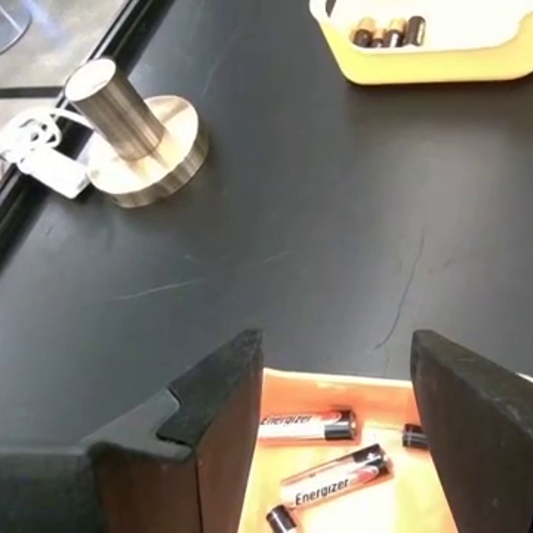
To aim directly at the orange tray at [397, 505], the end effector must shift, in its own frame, down.
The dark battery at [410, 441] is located 0.144 meters from the end effector's fingertips.
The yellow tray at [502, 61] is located 0.315 meters from the end effector's fingertips.
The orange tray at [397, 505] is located 0.153 meters from the end effector's fingertips.
